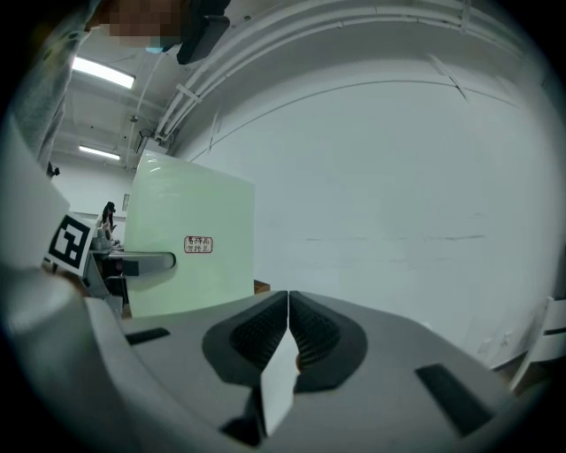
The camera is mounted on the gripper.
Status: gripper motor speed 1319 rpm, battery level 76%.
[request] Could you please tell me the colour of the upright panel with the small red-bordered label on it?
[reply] The panel is pale green.
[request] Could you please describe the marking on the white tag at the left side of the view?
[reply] It has a black and white square pattern that looks like a fiducial marker.
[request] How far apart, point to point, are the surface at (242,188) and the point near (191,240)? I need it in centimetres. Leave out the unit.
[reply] 15.7
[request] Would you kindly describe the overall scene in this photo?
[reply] This is a wide-angle, fisheye view of an indoor room with a large pale wall, pipes near the ceiling and bright strip lights. A gripper with dark, ridged fingers is at the bottom, and an upright panel with a handle-like fitting stands to the left. Part of a person can be seen at the upper left.
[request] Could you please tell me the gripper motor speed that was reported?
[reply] 1319 rpm
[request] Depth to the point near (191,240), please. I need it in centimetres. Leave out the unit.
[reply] 21.2
